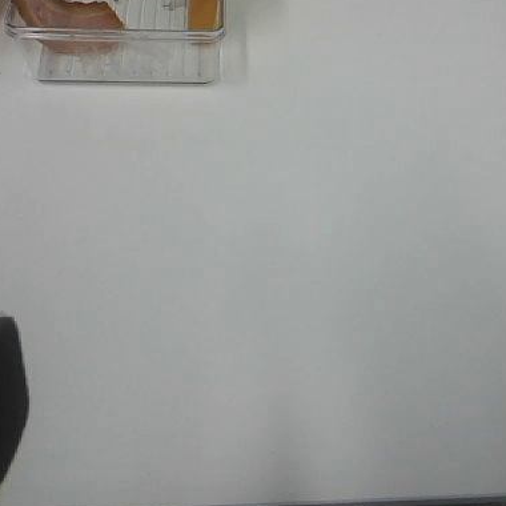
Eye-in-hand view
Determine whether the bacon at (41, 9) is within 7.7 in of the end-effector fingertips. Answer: no
